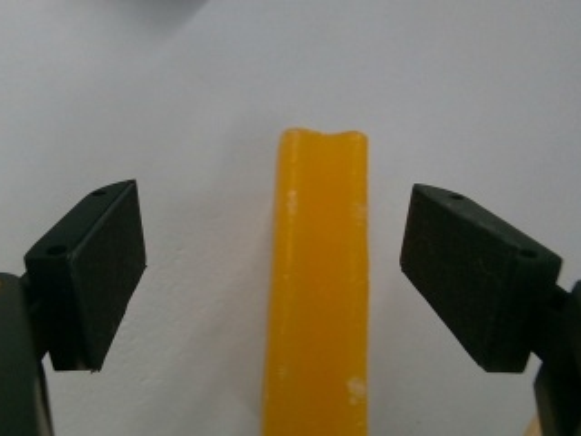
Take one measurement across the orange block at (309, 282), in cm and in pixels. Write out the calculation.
Real size ≈ 2.9 cm
Endpoints: (271, 282), (367, 282)
Apparent size = 367 − 271 = 96 px
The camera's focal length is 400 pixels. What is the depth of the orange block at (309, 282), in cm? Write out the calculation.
Distance = focal length × real size / apparent size = 400 × 2.9 / 96 = 12.1 cm
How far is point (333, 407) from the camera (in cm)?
11.0
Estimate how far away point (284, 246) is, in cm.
12.2
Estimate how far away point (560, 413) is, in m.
0.064
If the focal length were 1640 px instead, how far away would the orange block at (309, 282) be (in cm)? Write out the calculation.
Distance = focal length × real size / apparent size = 1640 × 2.9 / 96 = 49.5 cm
